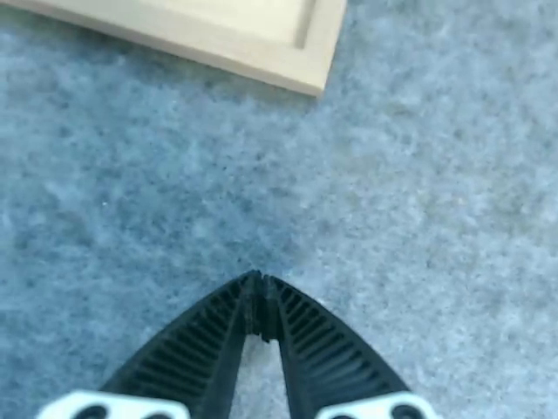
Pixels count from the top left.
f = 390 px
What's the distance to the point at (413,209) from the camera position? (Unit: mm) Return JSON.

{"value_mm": 132}

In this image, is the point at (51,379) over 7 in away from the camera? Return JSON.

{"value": false}

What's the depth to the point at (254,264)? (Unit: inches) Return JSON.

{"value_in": 5.0}

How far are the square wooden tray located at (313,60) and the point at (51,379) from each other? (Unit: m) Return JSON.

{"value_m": 0.126}

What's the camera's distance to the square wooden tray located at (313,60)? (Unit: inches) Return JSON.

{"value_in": 4.8}

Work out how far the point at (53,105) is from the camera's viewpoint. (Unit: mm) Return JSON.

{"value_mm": 120}

